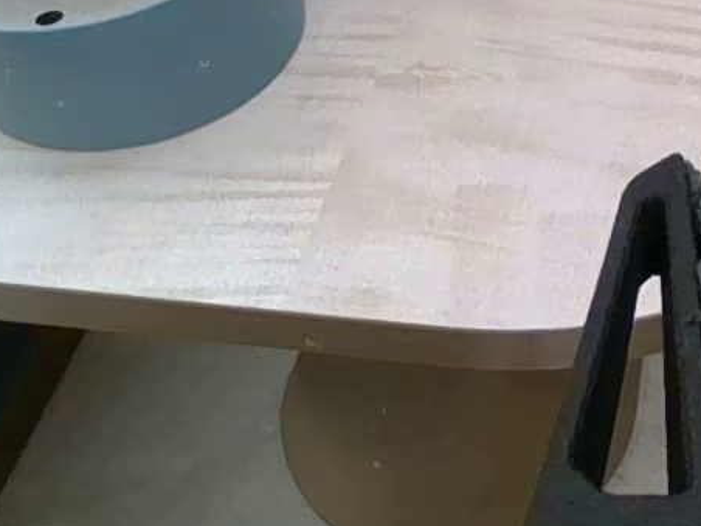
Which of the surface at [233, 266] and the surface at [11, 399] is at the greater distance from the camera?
The surface at [11, 399]
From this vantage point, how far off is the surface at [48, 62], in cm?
Around 32.2 centimetres
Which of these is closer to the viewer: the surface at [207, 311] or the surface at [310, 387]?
The surface at [207, 311]
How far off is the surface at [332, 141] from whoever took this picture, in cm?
Around 33.8 centimetres
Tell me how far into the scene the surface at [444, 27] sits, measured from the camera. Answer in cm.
Around 36.7 centimetres
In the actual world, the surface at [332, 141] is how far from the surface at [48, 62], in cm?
Around 8.5 centimetres
